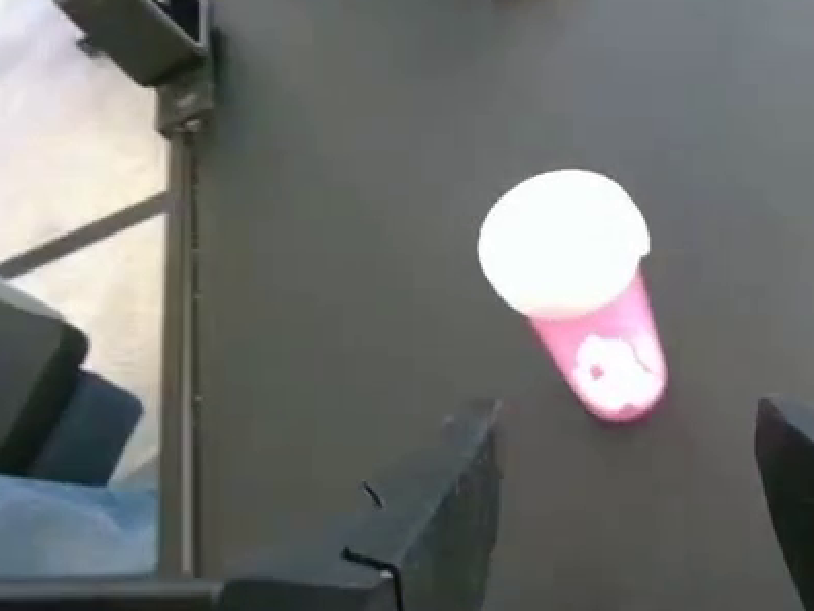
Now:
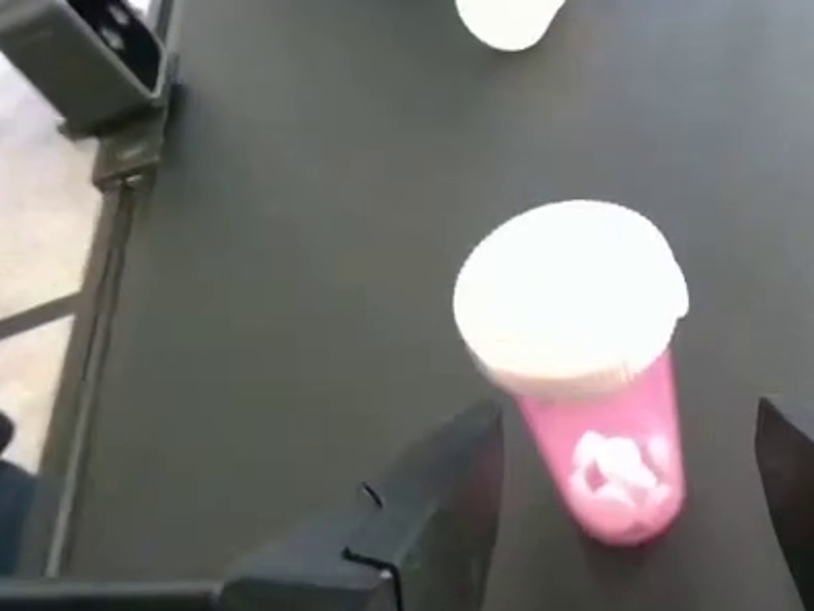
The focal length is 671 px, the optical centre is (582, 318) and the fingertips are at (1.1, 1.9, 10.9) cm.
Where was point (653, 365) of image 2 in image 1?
[631, 287]
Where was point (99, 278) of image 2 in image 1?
[179, 214]
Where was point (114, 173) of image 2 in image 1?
[174, 121]
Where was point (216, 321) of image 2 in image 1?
[285, 254]
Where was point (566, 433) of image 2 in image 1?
[570, 338]
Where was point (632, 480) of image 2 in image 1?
[625, 371]
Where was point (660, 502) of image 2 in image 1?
[649, 388]
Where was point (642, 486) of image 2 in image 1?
[633, 375]
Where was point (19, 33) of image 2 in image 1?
out of view
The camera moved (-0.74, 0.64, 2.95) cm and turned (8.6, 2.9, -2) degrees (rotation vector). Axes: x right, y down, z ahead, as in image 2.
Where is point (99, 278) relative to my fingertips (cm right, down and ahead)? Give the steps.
Same point in image 1: (179, 214)
Lens distortion: small
With the camera's turn undone = (179, 214) rotated by (-8.6, -2.9, 2) degrees = (139, 299)
Shift in x = 139 - 99 = 40 px
Pixels from centre = 139 - 582 = -443 px
Depth = (focal length · move right - pixels from centre · move ahead) / shift = (671 · (-0.74) - (-443) · 2.95) / 40 = (-496.54 - (-1306.85)) / 40 = 810.31 / 40 = 20.3 cm
Right of the camera ≈ -14.8 cm
Down from the camera ≈ -1.2 cm
Offset = (right, down, depth) - fingertips = (-14.8, -1.2, 20.3) - (1.1, 1.9, 10.9) = (-15.9, -3.1, 9.4) cm
Is that point where the fingertips would close? no
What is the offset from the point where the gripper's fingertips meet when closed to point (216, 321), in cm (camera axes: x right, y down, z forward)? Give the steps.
Same point in image 1: (285, 254)
Lens distortion: small
With the camera's turn undone = (285, 254) rotated by (-8.6, -2.9, 2) degrees = (245, 343)
Shift in x = 245 - 216 = 29 px
Pixels from centre = 245 - 582 = -337 px
Depth = (focal length · move right - pixels from centre · move ahead) / shift = (671 · (-0.74) - (-337) · 2.95) / 29 = (-496.54 - (-994.15)) / 29 = 497.61 / 29 = 17.2 cm
Right of the camera = (x - centre x) · depth / focal length = (216 - 582) · 17.2 / 671 = -9.4 cm
Down from the camera = (y - centre y) · depth / focal length = (321 - 318) · 17.2 / 671 = 0.1 cm
Offset = (right, down, depth) - fingertips = (-9.4, 0.1, 17.2) - (1.1, 1.9, 10.9) = (-10.5, -1.8, 6.3) cm
Is that point where the fingertips would close? no
